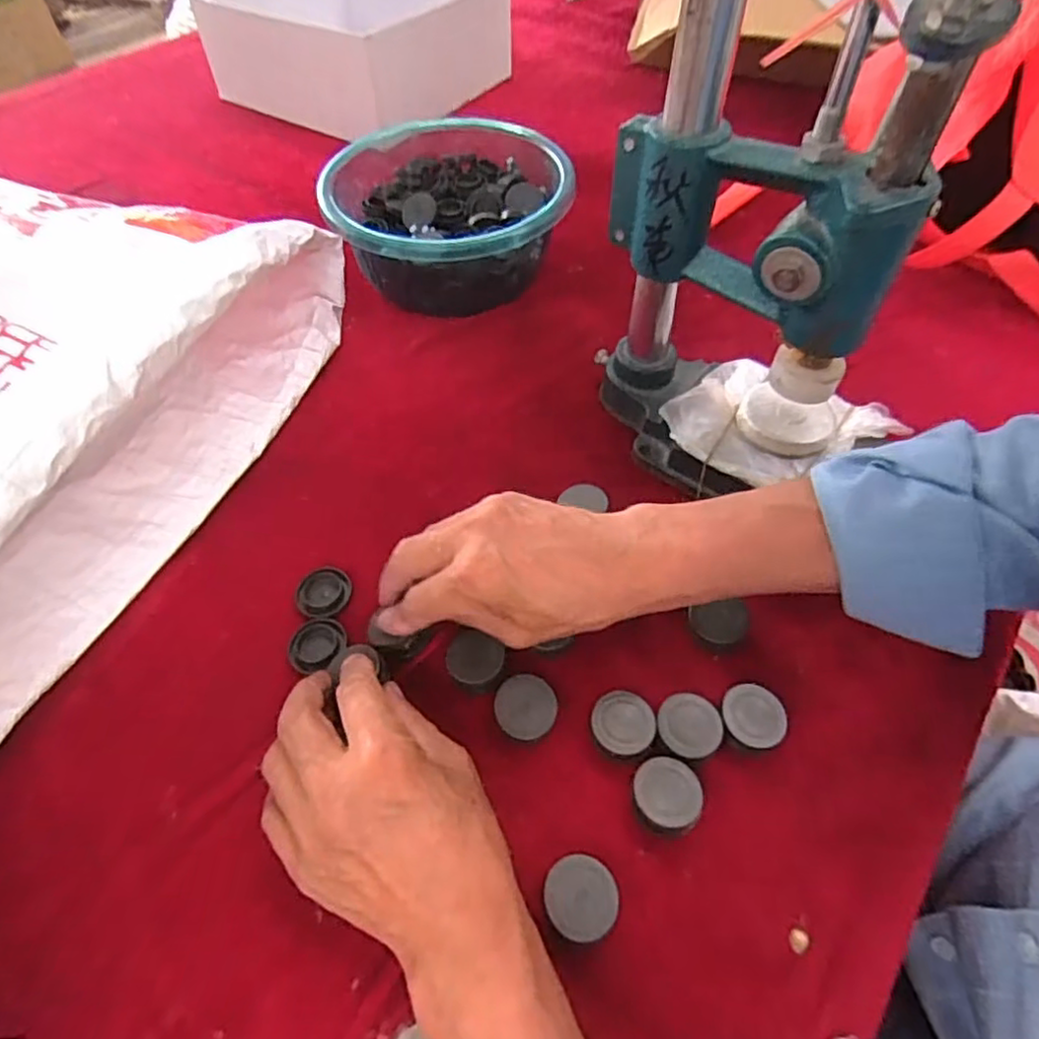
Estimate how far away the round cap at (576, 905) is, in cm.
29.6
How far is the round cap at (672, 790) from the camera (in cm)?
32.2
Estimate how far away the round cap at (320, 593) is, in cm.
39.9
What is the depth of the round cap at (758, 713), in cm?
34.3
